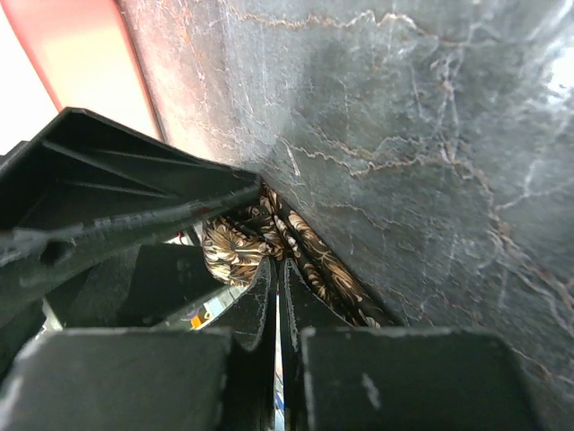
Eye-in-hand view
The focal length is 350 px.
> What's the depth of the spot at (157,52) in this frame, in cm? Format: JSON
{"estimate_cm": 24.3}
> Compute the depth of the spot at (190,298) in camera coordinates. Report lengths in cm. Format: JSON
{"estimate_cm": 16.8}
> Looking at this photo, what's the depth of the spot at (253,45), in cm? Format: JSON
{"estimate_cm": 11.1}
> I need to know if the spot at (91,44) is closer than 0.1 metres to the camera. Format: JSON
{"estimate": false}
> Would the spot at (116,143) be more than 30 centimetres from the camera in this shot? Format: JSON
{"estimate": false}
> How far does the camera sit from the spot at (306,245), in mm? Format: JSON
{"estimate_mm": 128}
